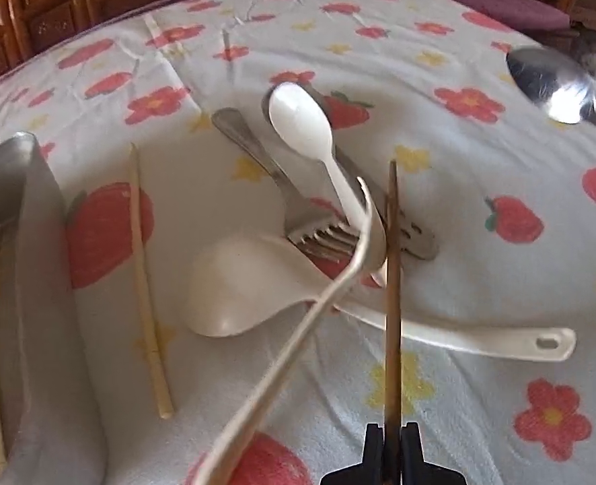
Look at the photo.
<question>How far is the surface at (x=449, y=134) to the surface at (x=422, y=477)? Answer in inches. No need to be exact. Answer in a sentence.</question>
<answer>The distance of the surface at (x=449, y=134) from the surface at (x=422, y=477) is about 9 inches.</answer>
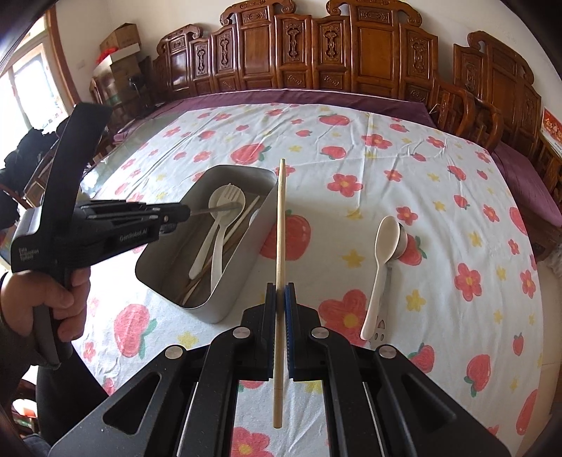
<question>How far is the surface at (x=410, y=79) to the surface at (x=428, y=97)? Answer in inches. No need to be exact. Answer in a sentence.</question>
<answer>The distance of the surface at (x=410, y=79) from the surface at (x=428, y=97) is about 5 inches.</answer>
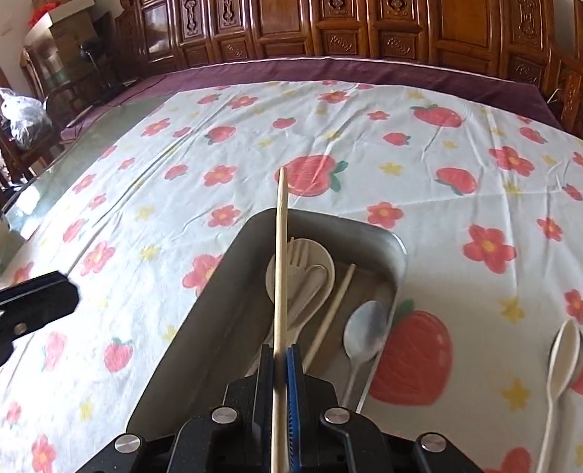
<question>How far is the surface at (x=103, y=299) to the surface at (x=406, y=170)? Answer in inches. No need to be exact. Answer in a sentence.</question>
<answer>The distance of the surface at (x=103, y=299) from the surface at (x=406, y=170) is about 14 inches.</answer>
